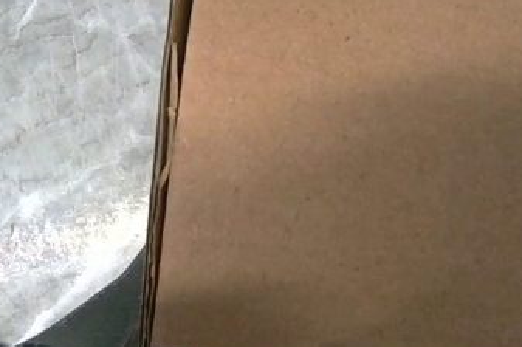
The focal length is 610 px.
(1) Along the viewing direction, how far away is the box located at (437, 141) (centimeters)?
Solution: ~7.3 cm
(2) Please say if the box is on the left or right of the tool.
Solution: right
